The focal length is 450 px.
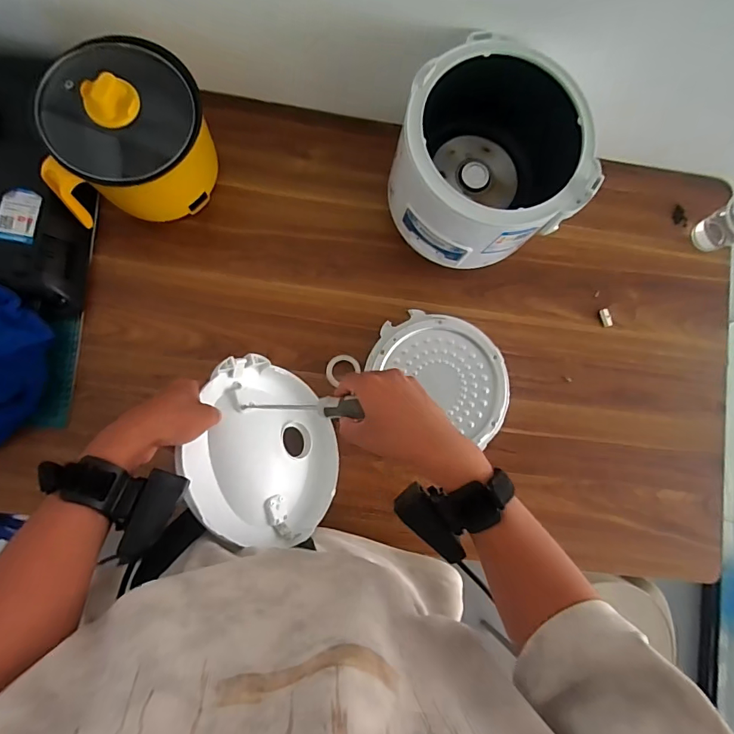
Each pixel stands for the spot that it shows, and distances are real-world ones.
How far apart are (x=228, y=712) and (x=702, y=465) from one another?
703mm

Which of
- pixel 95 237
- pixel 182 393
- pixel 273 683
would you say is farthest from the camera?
pixel 95 237

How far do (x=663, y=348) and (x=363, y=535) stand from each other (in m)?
0.523

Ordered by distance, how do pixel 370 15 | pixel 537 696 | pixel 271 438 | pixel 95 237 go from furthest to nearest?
pixel 370 15 → pixel 95 237 → pixel 271 438 → pixel 537 696

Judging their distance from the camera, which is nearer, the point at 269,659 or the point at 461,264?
the point at 269,659

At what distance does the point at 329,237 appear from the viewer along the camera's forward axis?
2.043 feet

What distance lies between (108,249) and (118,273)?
0.034 m

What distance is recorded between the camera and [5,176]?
0.558 m

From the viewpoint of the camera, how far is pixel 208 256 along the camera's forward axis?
2.029 ft

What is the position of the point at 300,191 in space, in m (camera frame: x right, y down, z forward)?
(-0.093, -0.245, 0.627)

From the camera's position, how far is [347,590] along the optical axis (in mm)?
331

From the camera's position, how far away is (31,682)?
26.4 centimetres

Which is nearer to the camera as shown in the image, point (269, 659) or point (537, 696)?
point (269, 659)

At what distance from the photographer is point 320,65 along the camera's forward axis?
708 mm

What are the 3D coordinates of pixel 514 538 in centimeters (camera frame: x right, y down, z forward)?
(11.6, 13.4, 35.0)

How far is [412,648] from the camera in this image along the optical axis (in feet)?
1.047

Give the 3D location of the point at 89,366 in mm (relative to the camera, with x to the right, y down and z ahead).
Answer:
(-363, 0, 585)

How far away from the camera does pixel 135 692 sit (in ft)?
0.794

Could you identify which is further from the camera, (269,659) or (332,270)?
(332,270)

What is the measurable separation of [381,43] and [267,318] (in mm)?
482

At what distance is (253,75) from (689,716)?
2.875ft

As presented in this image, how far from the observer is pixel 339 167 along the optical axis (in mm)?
627

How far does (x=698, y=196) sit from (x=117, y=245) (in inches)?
34.36
